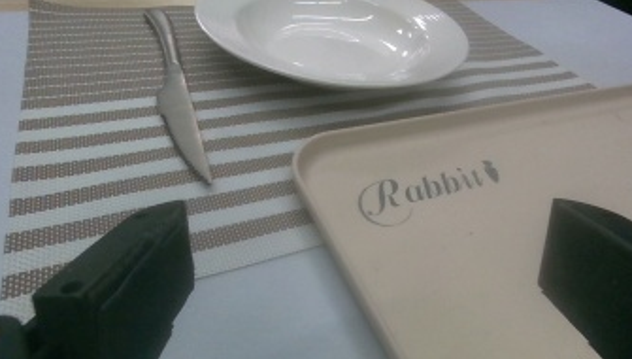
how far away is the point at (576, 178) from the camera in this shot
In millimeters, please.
around 259 millimeters
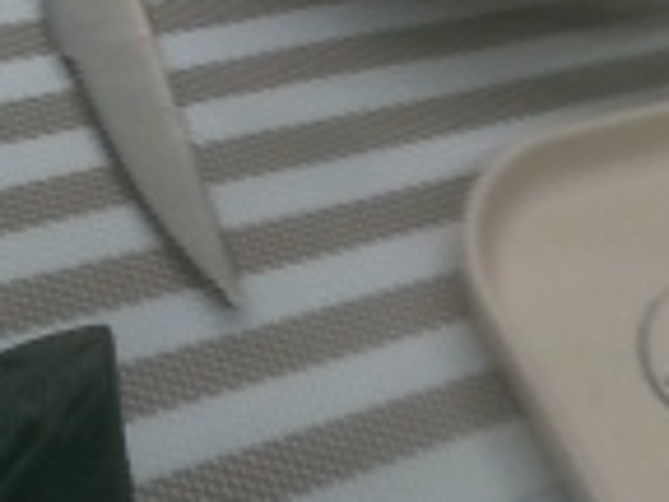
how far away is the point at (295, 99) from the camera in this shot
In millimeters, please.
around 225 millimeters
